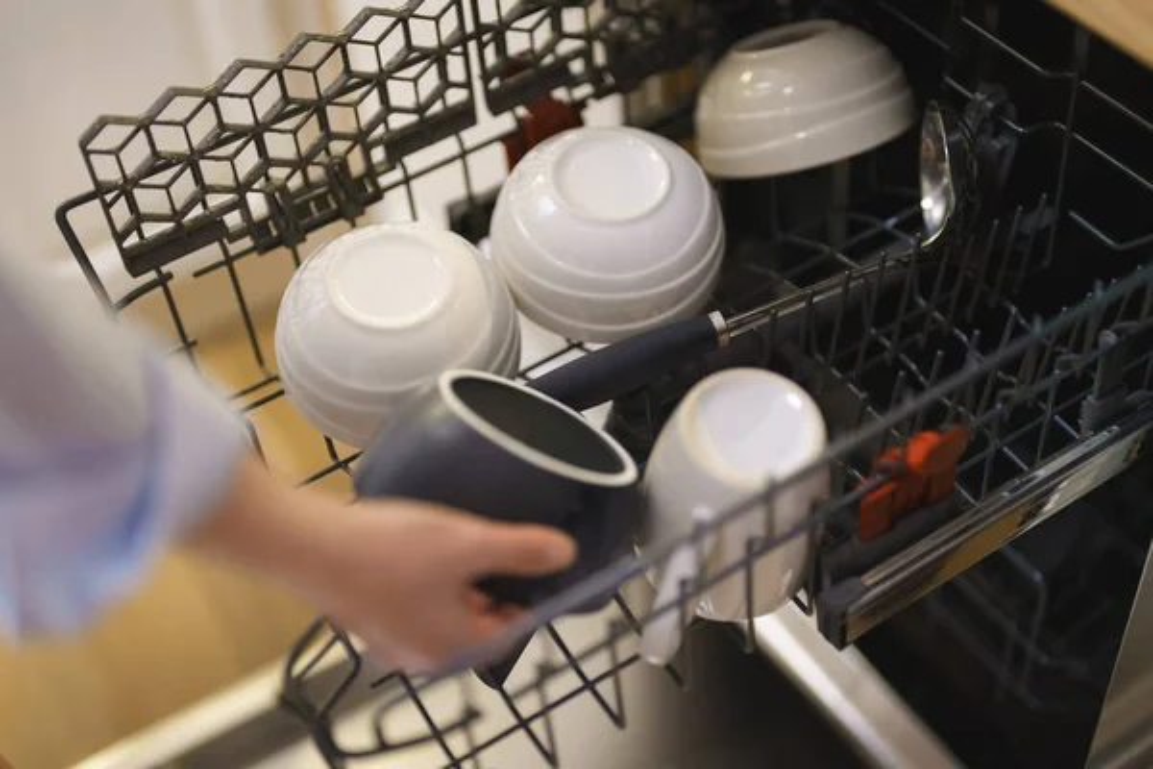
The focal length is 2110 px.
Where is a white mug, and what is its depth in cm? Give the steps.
Location: (725, 477)
Edge pixels: (667, 662), (767, 373)
Apparent span = √((767 - 667)² + (662 - 373)²) = 306 px
Actual span ≈ 14.2 cm
Depth = focal length × actual span / apparent span = 2110 × 14.2 / 306 = 97.9 cm
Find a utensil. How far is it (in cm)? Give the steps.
Location: (802, 306)
Edge pixels: (564, 402), (975, 175)
Apparent span = √((975 - 564)² + (402 - 175)²) = 470 px
Actual span ≈ 24.5 cm
Depth = focal length × actual span / apparent span = 2110 × 24.5 / 470 = 110.0 cm
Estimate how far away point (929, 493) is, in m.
0.996
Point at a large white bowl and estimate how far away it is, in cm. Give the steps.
Location: (389, 323)
Edge pixels: (281, 373), (496, 273)
Apparent span = √((496 - 281)² + (373 - 273)²) = 237 px
Actual span ≈ 12.0 cm
Depth = focal length × actual span / apparent span = 2110 × 12.0 / 237 = 106.8 cm
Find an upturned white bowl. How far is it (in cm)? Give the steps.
Location: (800, 100)
Edge pixels: (696, 127), (904, 74)
Apparent span = √((904 - 696)² + (127 - 74)²) = 215 px
Actual span ≈ 12.0 cm
Depth = focal length × actual span / apparent span = 2110 × 12.0 / 215 = 117.8 cm
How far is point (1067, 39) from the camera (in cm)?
116.5
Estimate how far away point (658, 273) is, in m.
1.099
